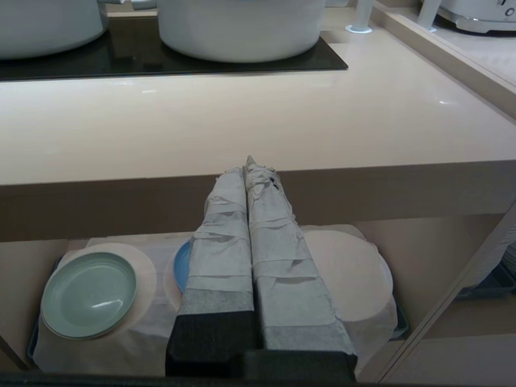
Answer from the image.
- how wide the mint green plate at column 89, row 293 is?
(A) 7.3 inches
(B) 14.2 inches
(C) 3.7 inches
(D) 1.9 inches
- A
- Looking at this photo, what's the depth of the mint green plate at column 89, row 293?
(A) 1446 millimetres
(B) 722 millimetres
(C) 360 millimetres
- B
